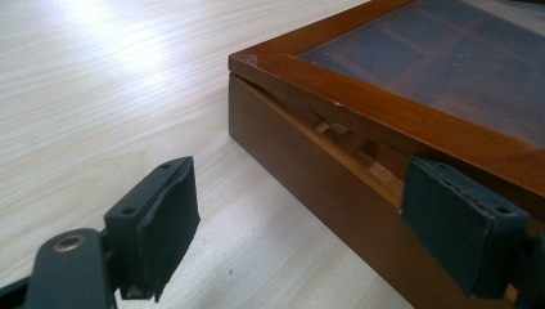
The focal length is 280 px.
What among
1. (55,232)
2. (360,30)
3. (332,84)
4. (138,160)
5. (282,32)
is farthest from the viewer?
(282,32)

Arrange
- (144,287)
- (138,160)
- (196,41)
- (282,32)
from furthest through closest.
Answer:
(282,32) > (196,41) > (138,160) > (144,287)

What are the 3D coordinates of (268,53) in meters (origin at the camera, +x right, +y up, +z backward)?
(-0.003, 0.055, -0.152)

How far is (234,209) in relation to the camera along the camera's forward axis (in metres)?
0.161

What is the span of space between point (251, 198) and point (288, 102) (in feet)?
0.205

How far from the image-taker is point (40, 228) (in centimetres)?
14.1

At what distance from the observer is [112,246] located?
6.5 cm

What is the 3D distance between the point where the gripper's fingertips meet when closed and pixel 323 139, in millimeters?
29

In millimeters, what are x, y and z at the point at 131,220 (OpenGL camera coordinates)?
(-31, -15, -62)

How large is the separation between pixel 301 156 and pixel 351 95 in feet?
0.155

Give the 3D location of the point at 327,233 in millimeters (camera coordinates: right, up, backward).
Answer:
(31, -45, -158)

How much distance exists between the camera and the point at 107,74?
0.218 metres

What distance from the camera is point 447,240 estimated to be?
70 mm

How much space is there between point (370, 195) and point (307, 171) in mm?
37

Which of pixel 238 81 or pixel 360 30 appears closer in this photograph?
pixel 238 81

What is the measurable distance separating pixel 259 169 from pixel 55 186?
11.6 cm

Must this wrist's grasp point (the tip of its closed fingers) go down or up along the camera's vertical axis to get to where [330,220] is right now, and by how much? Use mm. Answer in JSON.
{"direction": "down", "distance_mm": 29}

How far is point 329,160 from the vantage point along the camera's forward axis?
0.432ft

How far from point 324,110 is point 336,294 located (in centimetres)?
9.2

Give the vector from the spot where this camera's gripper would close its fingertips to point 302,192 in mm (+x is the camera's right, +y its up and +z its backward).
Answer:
(8, -14, -48)

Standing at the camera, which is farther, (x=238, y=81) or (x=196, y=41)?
(x=196, y=41)

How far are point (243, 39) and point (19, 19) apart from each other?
7.79 inches

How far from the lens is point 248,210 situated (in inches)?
6.35

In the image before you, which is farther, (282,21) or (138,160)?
(282,21)

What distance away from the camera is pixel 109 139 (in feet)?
0.589

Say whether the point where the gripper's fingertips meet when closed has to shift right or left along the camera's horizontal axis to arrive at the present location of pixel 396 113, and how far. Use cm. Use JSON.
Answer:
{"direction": "right", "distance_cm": 3.3}

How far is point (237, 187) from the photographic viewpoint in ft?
0.556
